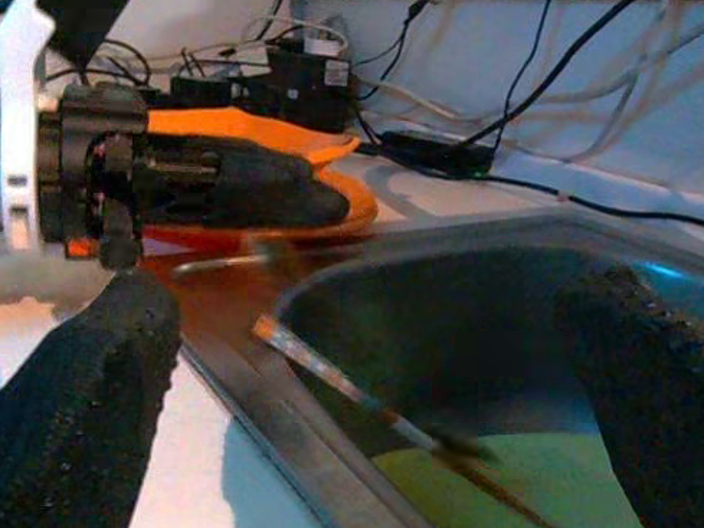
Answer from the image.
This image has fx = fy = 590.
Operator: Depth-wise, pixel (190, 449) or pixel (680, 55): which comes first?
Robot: pixel (190, 449)
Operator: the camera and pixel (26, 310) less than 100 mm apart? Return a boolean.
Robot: false
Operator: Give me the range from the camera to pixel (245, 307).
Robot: 269 mm
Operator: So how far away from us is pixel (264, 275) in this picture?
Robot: 311 mm
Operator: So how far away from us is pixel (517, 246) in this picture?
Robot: 428 mm
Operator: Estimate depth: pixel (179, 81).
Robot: 663 mm
